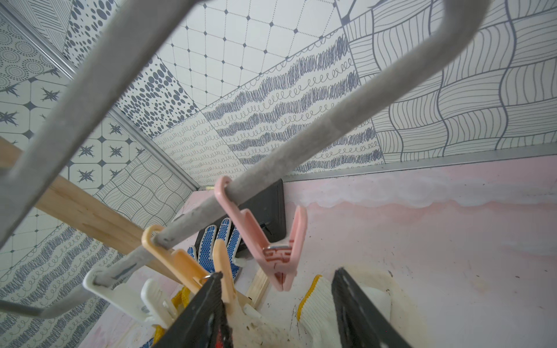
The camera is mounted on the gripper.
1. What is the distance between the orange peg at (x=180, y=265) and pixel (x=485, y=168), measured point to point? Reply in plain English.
That's roughly 43.2 cm.
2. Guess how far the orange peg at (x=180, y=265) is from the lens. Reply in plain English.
Close to 12.3 cm.
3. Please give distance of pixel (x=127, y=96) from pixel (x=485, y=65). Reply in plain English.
That's roughly 87.9 cm.
